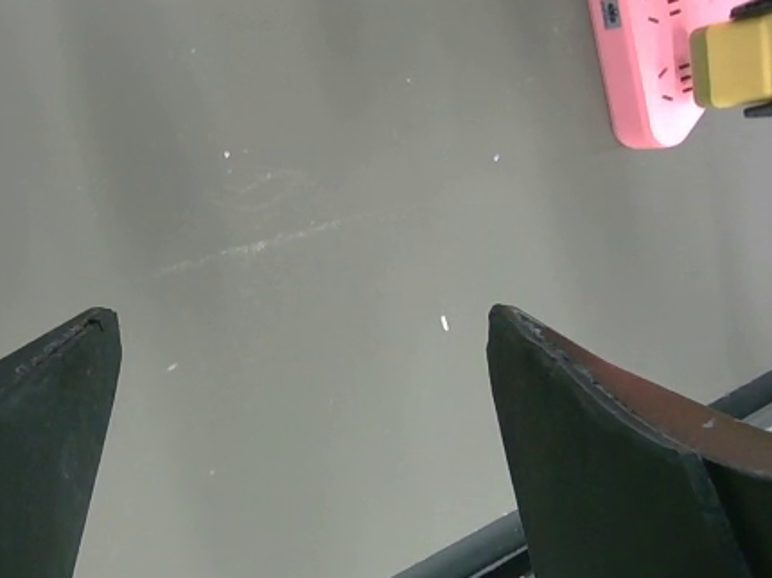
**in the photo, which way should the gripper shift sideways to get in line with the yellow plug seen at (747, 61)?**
right

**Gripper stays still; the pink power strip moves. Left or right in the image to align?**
left

